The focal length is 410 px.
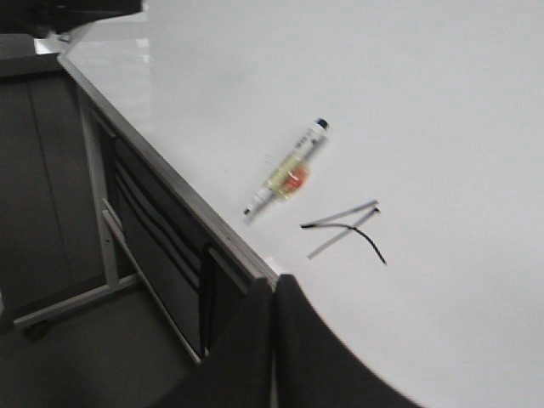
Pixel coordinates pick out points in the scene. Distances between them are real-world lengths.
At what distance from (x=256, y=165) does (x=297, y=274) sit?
0.471ft

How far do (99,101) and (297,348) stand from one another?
2.354 ft

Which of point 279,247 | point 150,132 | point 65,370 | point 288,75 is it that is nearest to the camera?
point 279,247

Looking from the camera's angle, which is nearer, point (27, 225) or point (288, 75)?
point (288, 75)

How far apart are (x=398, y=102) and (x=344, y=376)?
1.279 ft

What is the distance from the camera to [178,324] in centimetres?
82.1

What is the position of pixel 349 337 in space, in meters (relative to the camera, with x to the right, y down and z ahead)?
(0.064, 0.123, 0.362)

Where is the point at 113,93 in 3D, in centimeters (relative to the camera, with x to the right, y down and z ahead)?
(-27.1, -17.1, 70.2)

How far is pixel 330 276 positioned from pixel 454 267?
10.7 cm

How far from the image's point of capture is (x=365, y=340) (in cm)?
35.4

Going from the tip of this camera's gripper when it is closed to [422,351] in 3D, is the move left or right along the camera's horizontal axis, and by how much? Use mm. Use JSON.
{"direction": "right", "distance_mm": 114}

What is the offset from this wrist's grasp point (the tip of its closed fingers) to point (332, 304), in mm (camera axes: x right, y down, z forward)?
(51, 68, 261)

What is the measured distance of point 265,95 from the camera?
52.0 cm

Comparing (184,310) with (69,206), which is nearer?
(184,310)

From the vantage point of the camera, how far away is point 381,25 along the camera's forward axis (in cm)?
46.7

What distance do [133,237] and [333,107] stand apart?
603mm

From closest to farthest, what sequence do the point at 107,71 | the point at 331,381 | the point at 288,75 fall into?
the point at 331,381, the point at 288,75, the point at 107,71

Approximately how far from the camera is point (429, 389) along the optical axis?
0.318 m

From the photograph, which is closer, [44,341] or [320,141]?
[320,141]

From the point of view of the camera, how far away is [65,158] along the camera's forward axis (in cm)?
101.9

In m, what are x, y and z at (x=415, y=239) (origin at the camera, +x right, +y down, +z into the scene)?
(0.121, 0.038, 0.361)

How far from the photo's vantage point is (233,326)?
0.281 ft

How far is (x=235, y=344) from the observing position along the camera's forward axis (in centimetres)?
7.9

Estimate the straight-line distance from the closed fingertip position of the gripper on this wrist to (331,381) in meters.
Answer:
0.051

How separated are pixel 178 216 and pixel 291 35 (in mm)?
319

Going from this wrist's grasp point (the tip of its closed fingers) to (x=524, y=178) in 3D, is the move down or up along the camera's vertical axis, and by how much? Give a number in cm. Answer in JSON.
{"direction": "up", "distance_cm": 4.5}

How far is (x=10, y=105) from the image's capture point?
89.1 centimetres
